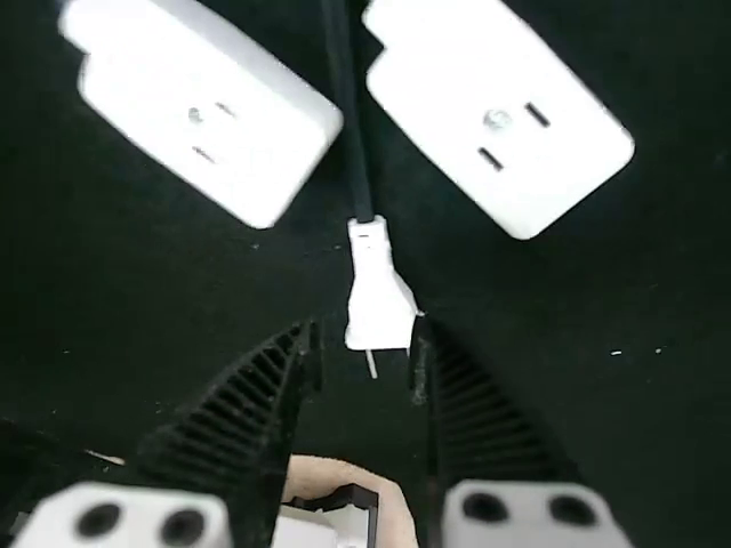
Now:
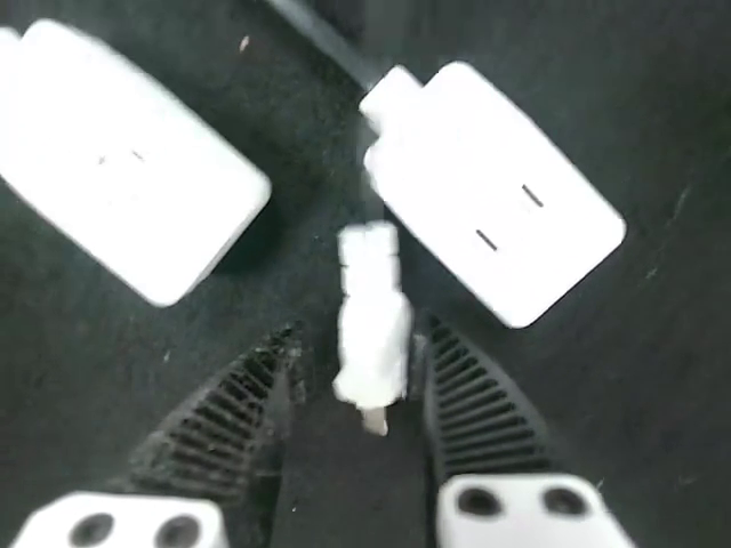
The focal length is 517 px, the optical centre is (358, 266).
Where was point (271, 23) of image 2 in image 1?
out of view
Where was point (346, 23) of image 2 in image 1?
out of view
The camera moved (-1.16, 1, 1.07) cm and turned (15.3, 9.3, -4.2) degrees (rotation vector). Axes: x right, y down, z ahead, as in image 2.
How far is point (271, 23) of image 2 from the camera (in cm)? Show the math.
Match in image 1: out of view, so can't triangulate
Depth by eye ≈ 10.6 cm
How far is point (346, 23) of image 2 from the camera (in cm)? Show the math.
Match in image 1: out of view, so can't triangulate
Depth by eye ≈ 10.7 cm
